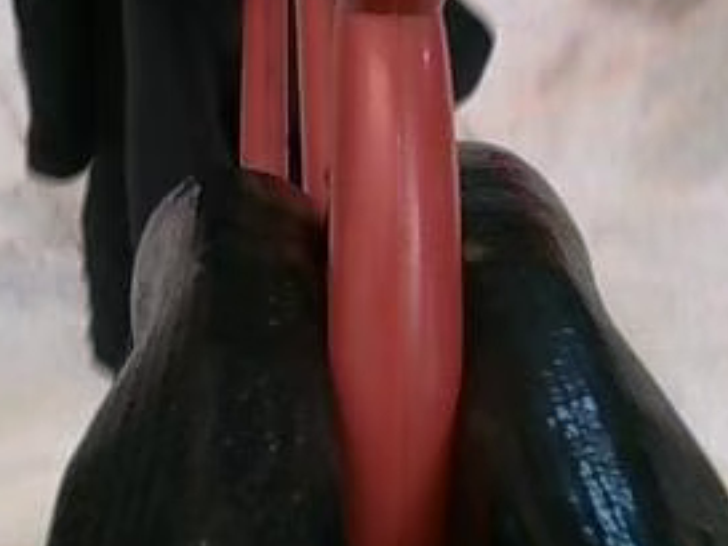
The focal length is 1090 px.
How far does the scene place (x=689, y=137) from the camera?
35.18 inches

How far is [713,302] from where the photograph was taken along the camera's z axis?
85.2 cm

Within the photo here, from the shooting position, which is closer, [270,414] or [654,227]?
[270,414]

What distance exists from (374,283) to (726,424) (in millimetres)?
809

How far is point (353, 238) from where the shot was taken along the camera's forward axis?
6.7cm

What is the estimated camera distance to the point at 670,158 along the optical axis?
2.911 ft

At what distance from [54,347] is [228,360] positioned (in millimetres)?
791

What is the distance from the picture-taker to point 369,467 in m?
0.063

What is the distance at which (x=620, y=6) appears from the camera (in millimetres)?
930

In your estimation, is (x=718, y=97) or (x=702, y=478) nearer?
(x=702, y=478)

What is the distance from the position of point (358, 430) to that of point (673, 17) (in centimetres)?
93.2

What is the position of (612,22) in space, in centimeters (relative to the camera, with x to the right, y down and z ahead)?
(21.1, -21.4, 92.4)

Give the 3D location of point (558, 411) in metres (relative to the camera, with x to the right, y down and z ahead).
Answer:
(0.010, 0.007, 0.060)

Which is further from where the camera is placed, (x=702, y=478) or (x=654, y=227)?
(x=654, y=227)

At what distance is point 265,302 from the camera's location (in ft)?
0.219

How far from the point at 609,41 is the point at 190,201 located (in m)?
0.890

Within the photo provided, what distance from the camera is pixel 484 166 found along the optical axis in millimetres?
80
